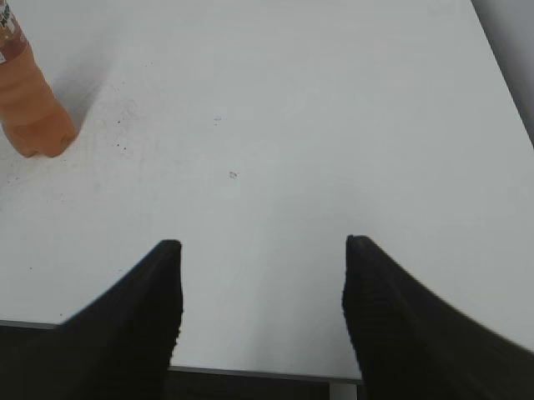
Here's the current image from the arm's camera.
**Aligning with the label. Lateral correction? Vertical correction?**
0.203 metres to the left and 0.044 metres up

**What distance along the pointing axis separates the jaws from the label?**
Around 0.266 metres

